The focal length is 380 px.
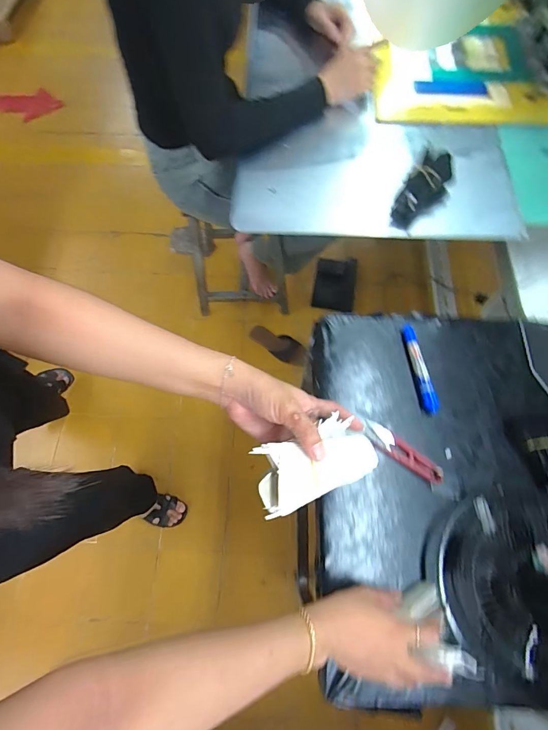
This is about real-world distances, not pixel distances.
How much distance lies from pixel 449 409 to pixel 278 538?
806mm

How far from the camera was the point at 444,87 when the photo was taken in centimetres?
70.3

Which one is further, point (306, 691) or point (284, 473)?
point (306, 691)

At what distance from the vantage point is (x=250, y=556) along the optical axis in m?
1.15

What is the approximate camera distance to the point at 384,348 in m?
0.59

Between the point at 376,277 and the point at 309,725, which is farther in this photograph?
the point at 376,277

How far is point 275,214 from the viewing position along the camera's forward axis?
78.1cm

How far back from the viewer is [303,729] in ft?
3.36

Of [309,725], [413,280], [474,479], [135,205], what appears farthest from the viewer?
[135,205]

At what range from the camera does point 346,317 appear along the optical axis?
0.61 metres

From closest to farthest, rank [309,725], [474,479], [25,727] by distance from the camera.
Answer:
[25,727] → [474,479] → [309,725]

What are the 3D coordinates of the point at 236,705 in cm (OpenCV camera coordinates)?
(-3.2, 28.8, 32.3)

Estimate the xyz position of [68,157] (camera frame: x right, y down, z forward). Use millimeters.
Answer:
(-962, -971, 1724)

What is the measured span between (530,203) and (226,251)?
1.08 m

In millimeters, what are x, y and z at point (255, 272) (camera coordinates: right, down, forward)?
(-66, -331, 1328)

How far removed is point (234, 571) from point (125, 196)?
1.55 m

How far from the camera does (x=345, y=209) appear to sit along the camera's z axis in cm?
76.3

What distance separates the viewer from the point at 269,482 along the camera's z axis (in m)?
0.35

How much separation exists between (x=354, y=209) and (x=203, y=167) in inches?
14.00

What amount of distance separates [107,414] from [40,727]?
113.6 cm

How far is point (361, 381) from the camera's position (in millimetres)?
574

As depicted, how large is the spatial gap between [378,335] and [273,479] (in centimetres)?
33.2

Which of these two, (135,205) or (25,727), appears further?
(135,205)
